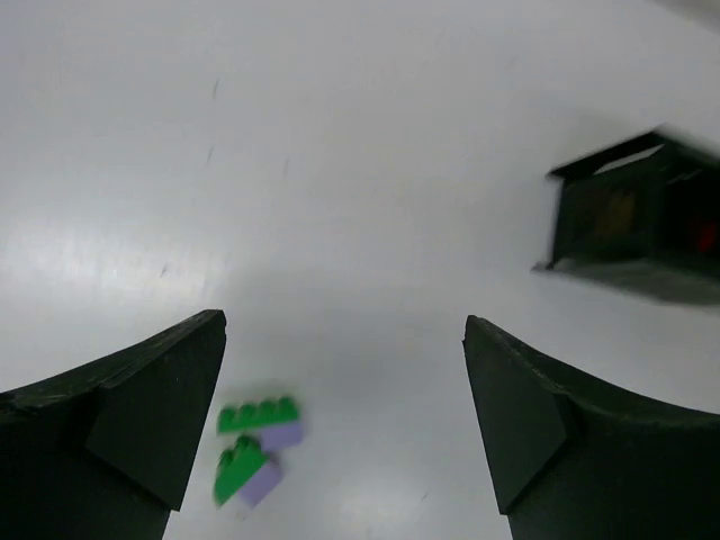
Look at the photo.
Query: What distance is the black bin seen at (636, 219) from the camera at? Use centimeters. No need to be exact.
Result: 35 centimeters
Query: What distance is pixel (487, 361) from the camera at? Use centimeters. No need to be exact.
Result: 12 centimeters
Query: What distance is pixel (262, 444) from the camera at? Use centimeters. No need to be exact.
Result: 35 centimeters
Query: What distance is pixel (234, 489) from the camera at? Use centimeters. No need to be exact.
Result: 34 centimeters
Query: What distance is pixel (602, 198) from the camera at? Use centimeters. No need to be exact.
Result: 39 centimeters
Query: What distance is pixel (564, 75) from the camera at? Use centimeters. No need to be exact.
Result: 49 centimeters
